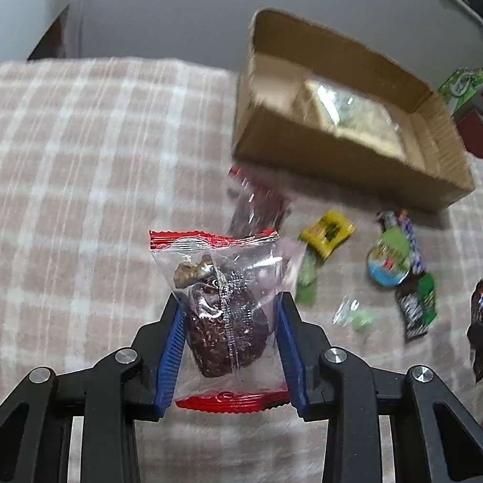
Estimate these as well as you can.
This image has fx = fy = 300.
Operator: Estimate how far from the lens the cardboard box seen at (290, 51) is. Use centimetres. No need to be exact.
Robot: About 29 centimetres
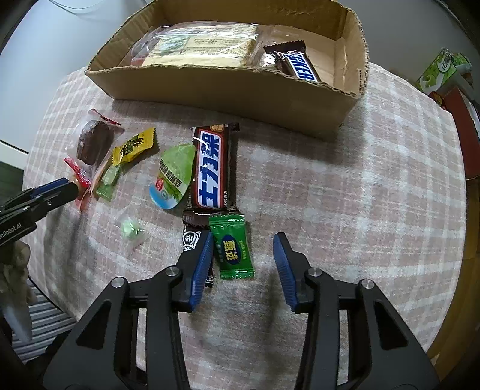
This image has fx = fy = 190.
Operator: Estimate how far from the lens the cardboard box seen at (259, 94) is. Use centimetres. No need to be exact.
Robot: About 10 centimetres
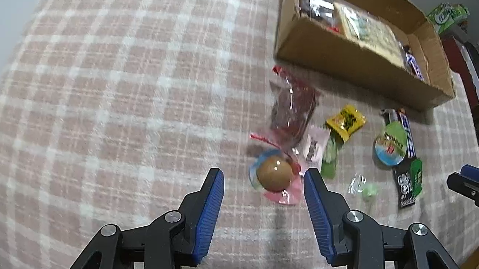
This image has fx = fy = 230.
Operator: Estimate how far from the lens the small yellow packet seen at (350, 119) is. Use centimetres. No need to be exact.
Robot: About 22 centimetres
